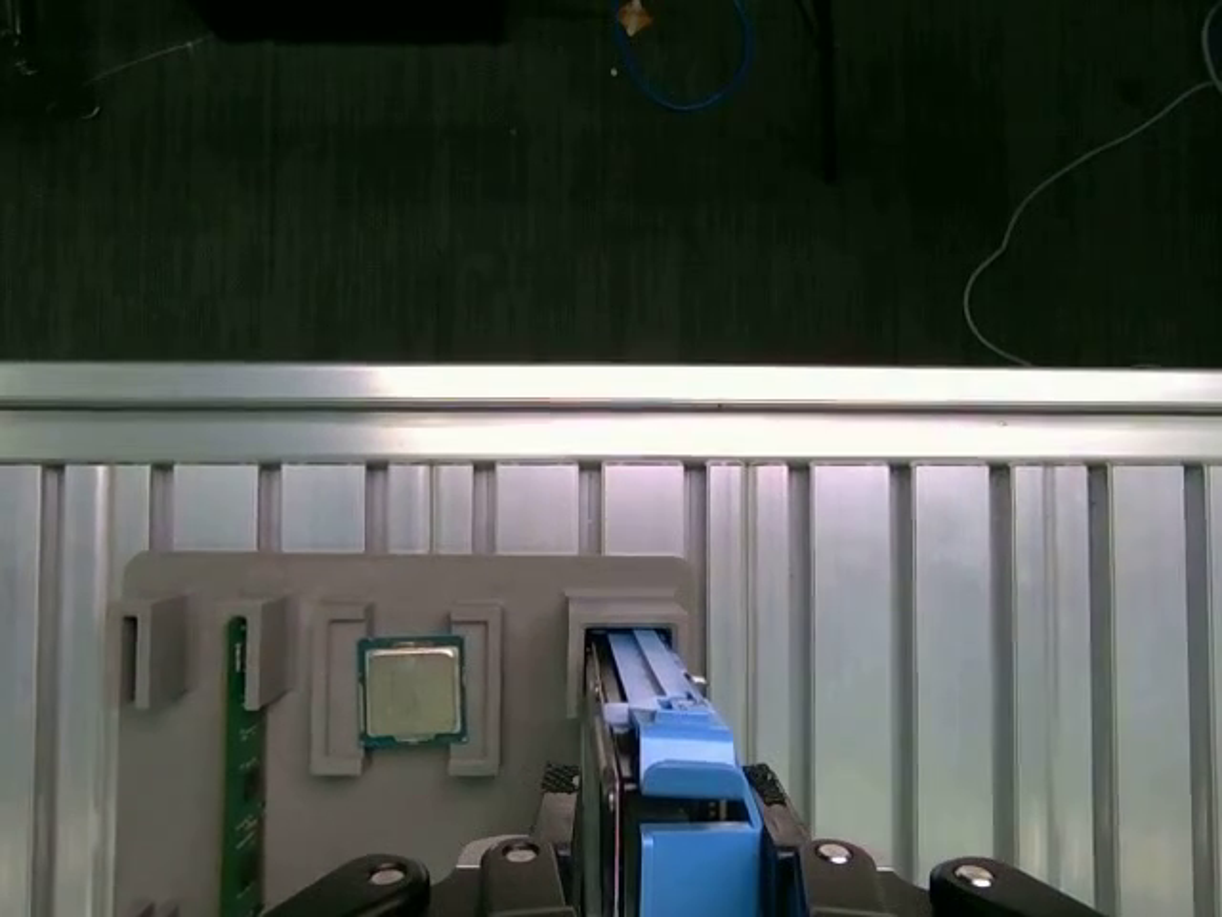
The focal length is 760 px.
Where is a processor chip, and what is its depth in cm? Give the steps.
Position in the image: (413, 690)
Endpoints: (359, 694), (464, 688)
Size in pixels = √((464 − 359)² + (694 − 688)²) = 105 px
Real size ≈ 3.6 cm
Distance from the camera = focal length × real size / size in pixels = 760 × 3.6 / 105 = 26.1 cm
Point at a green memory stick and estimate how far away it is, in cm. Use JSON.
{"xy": [237, 763], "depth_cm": 24.7}
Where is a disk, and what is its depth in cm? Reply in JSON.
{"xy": [650, 679], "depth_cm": 18.1}
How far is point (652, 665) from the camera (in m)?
0.19
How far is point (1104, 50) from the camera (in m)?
1.15
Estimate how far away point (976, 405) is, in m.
0.29
